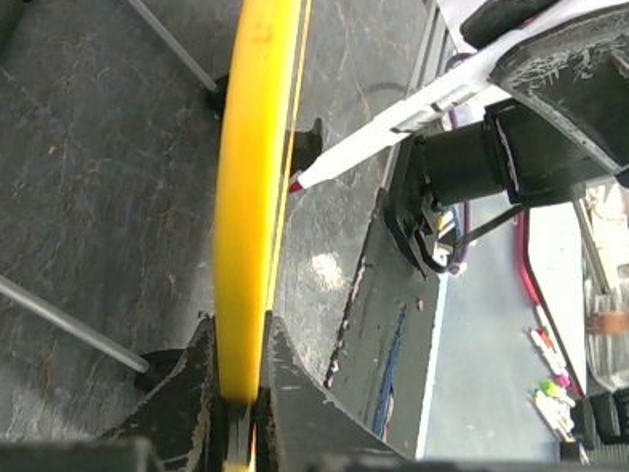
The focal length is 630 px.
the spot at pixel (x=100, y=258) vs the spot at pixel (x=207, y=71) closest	the spot at pixel (x=100, y=258)
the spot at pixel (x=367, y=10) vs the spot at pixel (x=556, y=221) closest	the spot at pixel (x=367, y=10)
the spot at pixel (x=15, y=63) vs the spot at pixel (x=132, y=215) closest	the spot at pixel (x=15, y=63)
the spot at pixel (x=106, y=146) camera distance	24 cm
